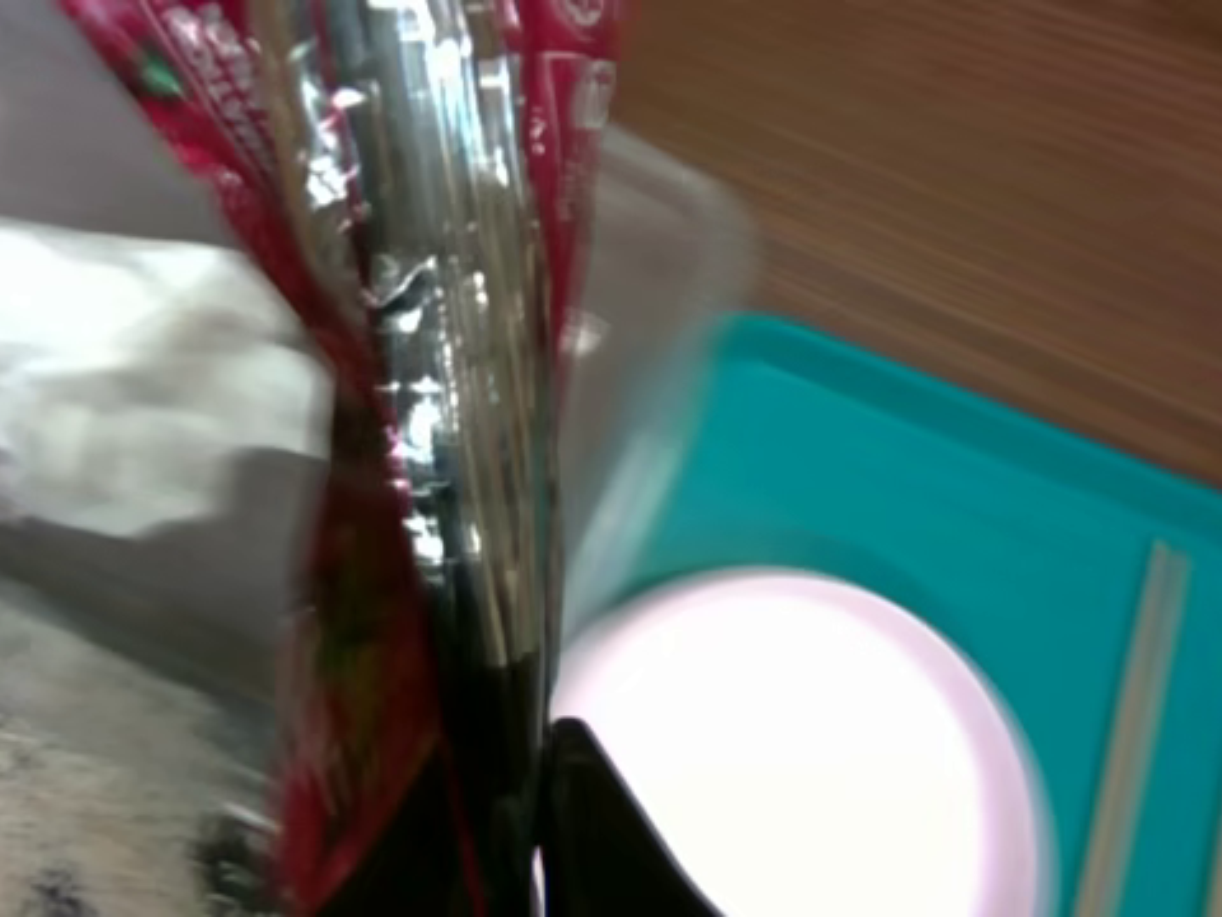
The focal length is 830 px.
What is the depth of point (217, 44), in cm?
7.3
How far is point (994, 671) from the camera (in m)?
0.31
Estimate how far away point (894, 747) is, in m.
0.29
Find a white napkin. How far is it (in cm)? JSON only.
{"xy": [115, 342], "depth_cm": 24.7}
